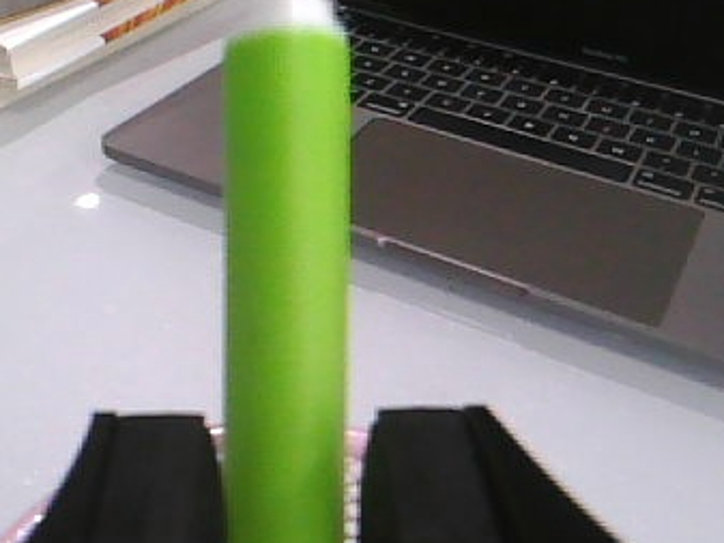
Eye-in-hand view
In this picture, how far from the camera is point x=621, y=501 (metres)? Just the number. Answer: 0.300
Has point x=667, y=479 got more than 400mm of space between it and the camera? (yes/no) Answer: No.
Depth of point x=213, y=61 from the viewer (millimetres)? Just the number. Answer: 507
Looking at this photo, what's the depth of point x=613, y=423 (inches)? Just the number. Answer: 12.8
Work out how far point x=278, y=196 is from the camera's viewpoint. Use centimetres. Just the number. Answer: 10.9
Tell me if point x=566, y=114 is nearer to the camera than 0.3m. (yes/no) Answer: No.
